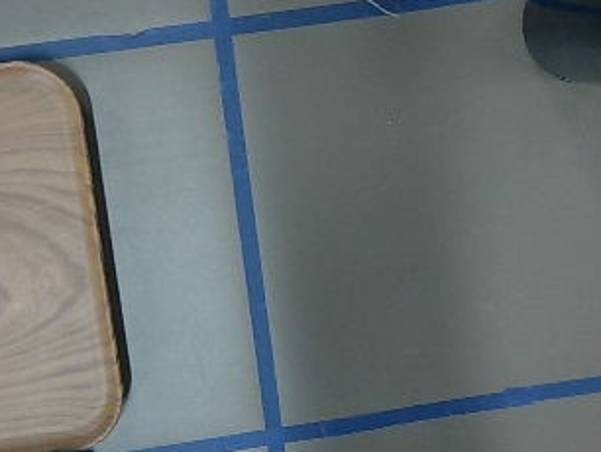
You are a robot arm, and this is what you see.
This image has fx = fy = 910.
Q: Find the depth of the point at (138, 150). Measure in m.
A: 0.51 metres.
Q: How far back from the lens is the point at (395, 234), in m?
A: 0.53 metres.
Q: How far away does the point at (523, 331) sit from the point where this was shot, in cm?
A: 55 centimetres.
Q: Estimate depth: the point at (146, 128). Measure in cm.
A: 51 centimetres.
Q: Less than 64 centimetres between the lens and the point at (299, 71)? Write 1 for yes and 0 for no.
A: 1
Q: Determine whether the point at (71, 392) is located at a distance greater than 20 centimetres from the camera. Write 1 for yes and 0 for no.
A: 1
